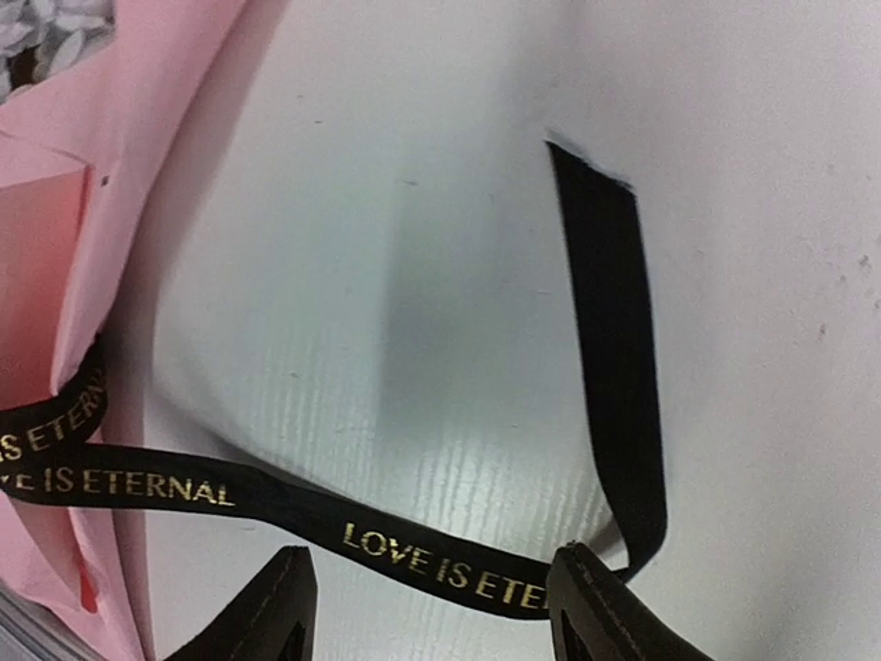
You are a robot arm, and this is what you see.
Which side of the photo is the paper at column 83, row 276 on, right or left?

Left.

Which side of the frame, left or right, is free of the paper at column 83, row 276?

Right.

